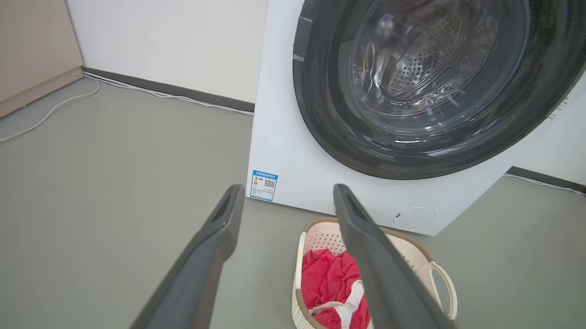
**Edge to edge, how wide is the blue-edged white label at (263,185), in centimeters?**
6.5 centimeters

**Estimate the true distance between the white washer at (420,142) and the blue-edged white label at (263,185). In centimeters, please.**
39.1 centimeters

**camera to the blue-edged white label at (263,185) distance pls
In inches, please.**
24.0 inches

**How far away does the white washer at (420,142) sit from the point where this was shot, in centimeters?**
46.6 centimeters

